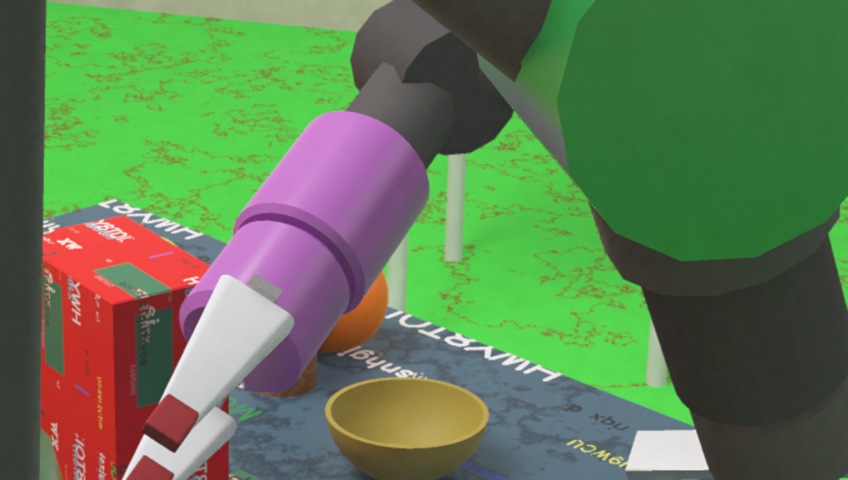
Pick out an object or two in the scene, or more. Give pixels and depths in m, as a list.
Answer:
- bowl [406, 424]: 1.177 m

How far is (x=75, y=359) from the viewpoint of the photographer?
96.3cm

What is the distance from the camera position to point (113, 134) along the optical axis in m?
3.821

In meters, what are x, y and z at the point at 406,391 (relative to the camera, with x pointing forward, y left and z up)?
(1.180, 0.010, -0.088)

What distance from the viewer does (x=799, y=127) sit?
0.580m

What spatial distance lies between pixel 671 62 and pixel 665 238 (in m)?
0.053

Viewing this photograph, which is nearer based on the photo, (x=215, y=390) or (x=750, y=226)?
(x=750, y=226)

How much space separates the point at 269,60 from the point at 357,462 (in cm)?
327.3

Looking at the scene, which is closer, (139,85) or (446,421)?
(446,421)

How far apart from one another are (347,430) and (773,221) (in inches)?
23.53

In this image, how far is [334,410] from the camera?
1148 mm

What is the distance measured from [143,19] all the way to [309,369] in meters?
3.481

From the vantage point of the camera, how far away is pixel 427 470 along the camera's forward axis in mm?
1108

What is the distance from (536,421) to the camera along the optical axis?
121.4 centimetres

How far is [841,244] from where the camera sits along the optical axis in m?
3.400

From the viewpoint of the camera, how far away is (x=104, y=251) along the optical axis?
980 millimetres

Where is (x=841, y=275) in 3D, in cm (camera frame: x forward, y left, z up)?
(326.6, -67.5, -5.7)

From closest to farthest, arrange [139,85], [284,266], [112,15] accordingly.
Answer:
[284,266] → [139,85] → [112,15]
